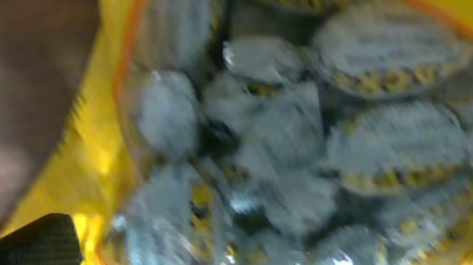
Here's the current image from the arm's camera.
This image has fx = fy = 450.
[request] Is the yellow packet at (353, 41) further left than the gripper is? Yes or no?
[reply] No
